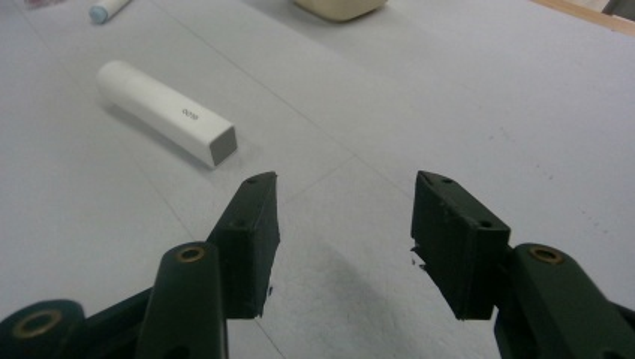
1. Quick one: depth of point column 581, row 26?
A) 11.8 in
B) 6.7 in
A) 11.8 in
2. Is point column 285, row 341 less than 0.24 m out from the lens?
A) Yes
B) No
A) Yes
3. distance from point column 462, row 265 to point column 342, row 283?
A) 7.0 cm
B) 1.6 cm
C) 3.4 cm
A) 7.0 cm
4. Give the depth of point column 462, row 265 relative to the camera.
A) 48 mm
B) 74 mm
B) 74 mm
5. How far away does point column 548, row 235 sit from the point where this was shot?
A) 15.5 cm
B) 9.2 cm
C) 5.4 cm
A) 15.5 cm
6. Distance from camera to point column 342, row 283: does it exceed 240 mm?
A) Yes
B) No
B) No
